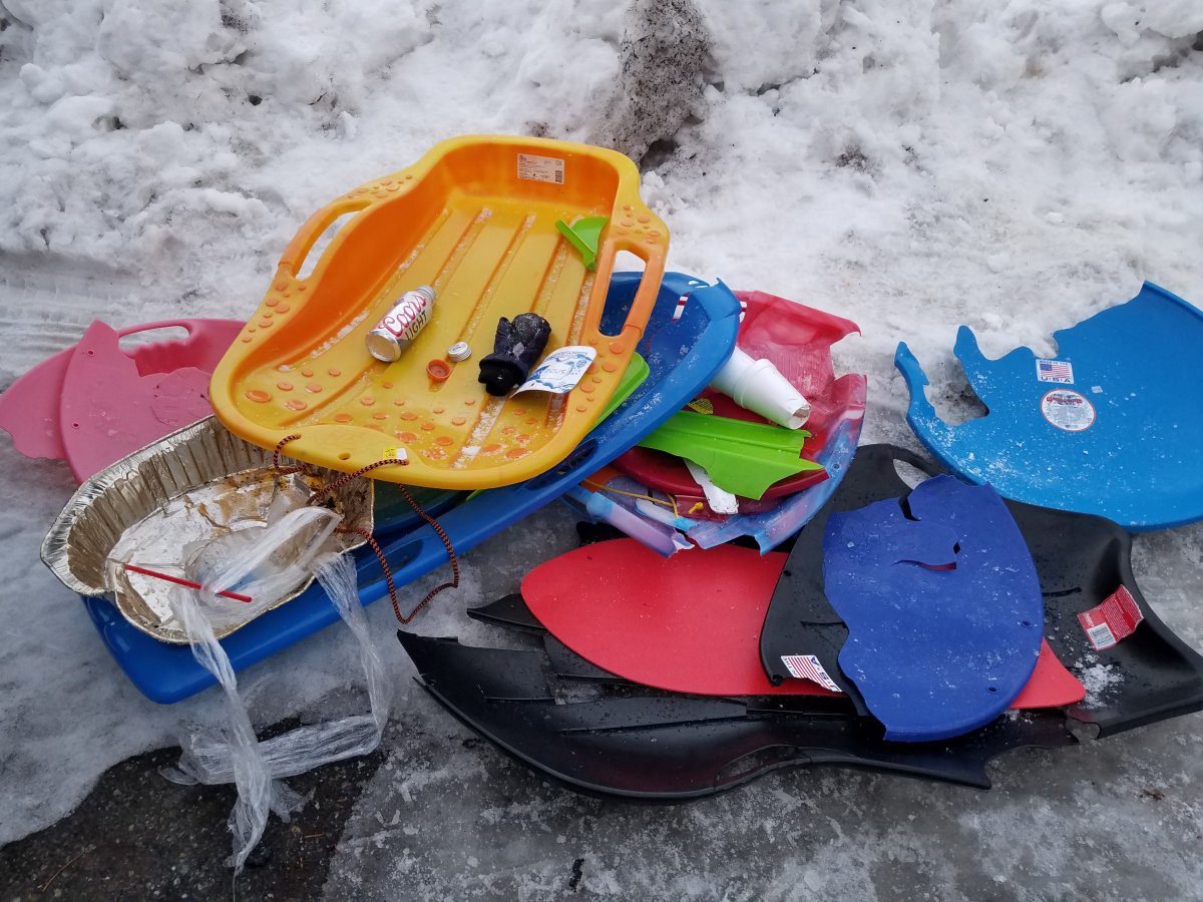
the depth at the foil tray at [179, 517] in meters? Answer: About 1.41 m.
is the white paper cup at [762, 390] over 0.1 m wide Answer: No.
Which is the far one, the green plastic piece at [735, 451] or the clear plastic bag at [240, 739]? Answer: The green plastic piece.
